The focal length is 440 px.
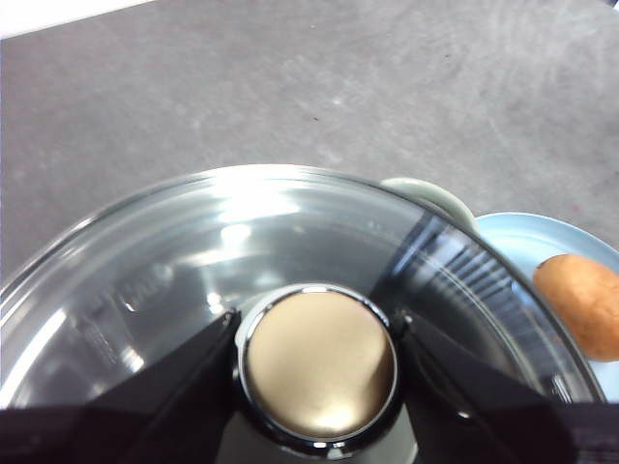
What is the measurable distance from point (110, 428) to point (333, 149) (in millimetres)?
398

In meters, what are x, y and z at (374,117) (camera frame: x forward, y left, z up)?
(0.482, -0.064, 0.126)

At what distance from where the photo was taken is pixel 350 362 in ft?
0.34

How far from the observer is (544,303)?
0.18m

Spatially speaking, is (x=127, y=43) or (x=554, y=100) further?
(x=554, y=100)

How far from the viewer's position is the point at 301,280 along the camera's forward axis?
206 millimetres

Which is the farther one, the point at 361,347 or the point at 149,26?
the point at 149,26

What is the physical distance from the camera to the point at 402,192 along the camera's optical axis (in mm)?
207

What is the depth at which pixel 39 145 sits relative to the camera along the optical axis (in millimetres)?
401

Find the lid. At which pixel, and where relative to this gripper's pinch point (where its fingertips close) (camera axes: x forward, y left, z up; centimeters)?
[193, 250], offset (6.2, 5.4, 1.9)

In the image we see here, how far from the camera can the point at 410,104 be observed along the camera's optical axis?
1.650 feet

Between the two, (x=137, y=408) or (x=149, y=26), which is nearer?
(x=137, y=408)

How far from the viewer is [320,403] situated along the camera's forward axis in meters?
0.10

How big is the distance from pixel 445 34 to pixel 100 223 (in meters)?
0.57

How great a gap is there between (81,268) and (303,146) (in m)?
0.29

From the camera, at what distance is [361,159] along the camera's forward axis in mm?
441

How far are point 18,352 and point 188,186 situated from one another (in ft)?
0.29

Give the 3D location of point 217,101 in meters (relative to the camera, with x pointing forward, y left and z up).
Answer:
(0.463, 0.105, 0.139)
